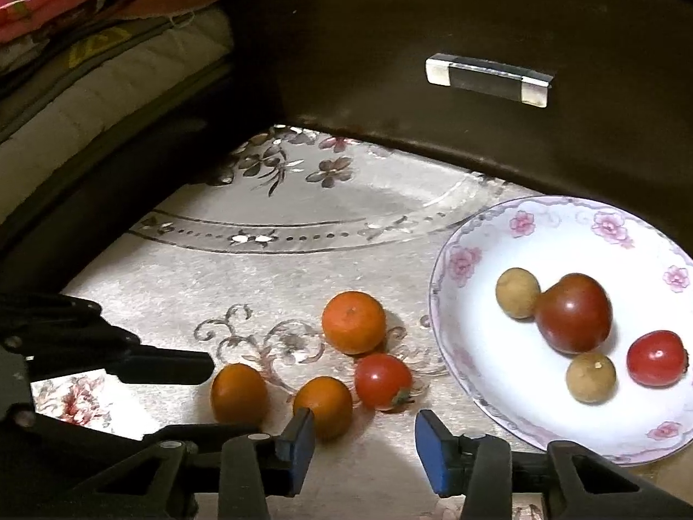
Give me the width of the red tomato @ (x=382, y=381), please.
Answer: 0.030 meters
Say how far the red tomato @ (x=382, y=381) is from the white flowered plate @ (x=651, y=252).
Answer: 0.197 meters
